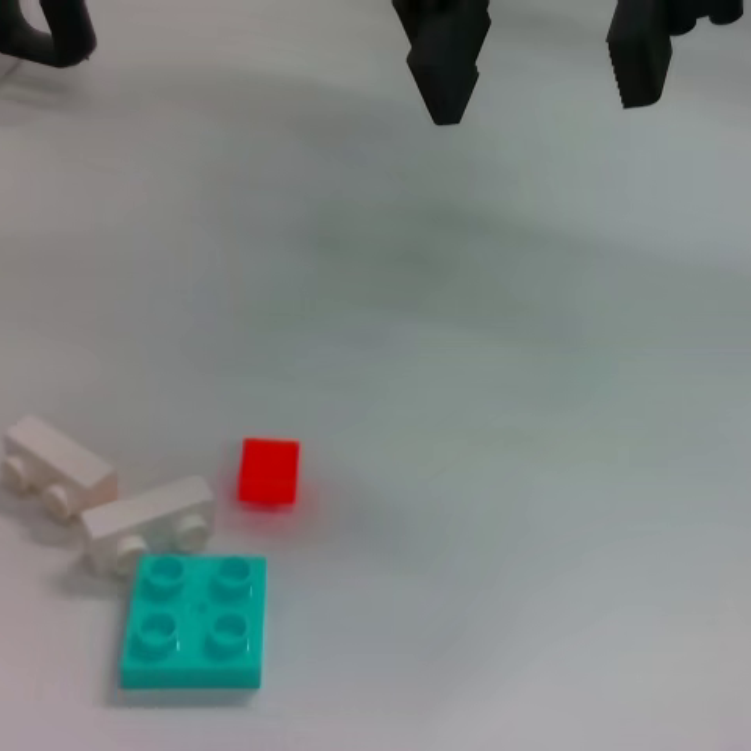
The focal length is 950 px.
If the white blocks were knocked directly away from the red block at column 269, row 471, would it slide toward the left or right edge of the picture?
Left
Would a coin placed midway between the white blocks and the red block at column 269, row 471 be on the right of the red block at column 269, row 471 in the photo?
No
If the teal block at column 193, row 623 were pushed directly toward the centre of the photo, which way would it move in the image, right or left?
Right
